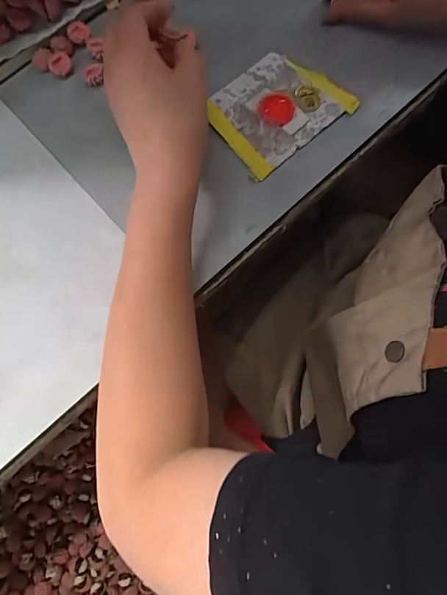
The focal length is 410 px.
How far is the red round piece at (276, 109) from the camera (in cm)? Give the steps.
Edges: (257, 109), (295, 109)
Real size ≈ 3.3 cm
Apparent size = 295 - 257 = 38 px
Distance from the camera = focal length · real size / apparent size = 410 · 3.3 / 38 = 35.6 cm
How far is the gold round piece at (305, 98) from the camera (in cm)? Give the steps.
Edges: (307, 84), (307, 112)
Real size ≈ 2.4 cm
Apparent size = 112 - 84 = 28 px
Distance from the camera = focal length · real size / apparent size = 410 · 2.4 / 28 = 35.1 cm
